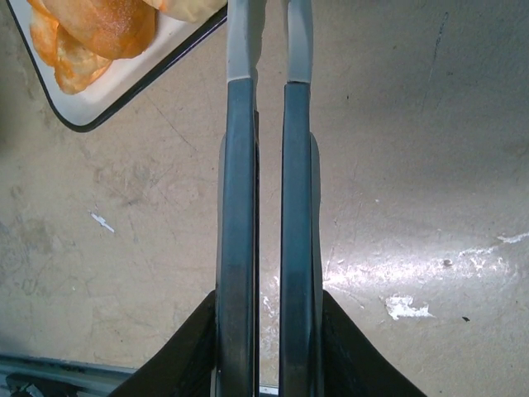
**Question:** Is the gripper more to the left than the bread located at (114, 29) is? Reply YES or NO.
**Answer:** NO.

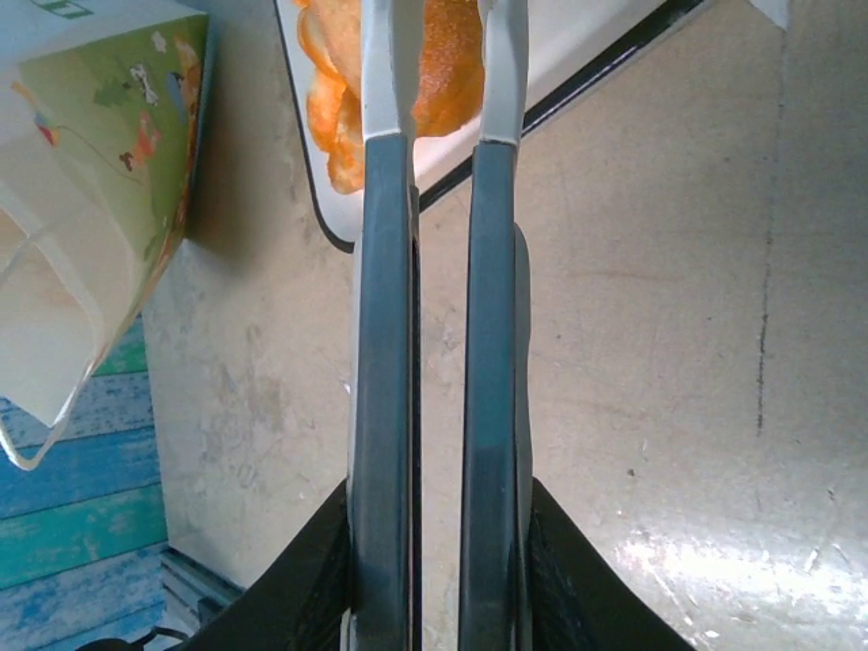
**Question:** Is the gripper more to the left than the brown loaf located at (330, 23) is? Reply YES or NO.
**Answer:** NO.

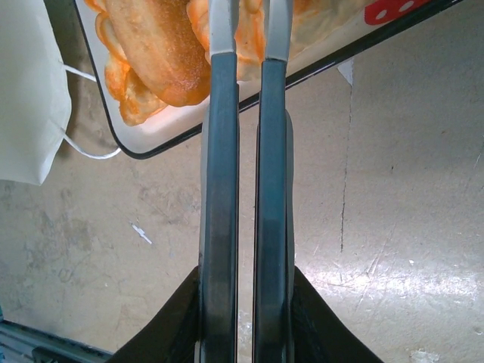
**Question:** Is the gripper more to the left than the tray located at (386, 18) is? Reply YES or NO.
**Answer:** YES.

